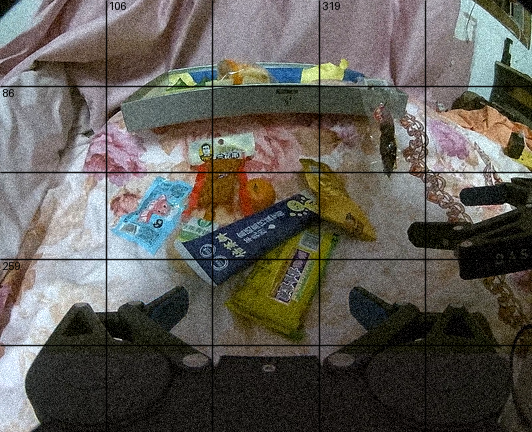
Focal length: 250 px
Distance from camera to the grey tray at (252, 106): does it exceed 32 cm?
no

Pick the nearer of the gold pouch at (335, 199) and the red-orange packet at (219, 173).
The gold pouch sits closer.

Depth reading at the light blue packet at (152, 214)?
22.9 cm or so.

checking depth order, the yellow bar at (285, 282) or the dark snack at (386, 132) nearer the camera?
the yellow bar

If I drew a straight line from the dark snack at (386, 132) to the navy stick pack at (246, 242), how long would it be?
~20.6 cm

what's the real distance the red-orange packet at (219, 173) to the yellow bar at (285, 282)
Somewhere around 14.5 cm.

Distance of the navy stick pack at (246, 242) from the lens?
Depth: 18.3 cm.

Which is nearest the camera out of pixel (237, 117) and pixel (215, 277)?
Pixel (215, 277), I think.

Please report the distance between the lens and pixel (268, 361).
I'd say 6.0 cm.

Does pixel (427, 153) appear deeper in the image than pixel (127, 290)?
yes

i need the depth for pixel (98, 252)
About 20.2 cm from the camera.

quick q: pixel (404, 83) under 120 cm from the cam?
yes

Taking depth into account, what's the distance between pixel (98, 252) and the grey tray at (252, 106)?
The distance is about 21.7 cm.

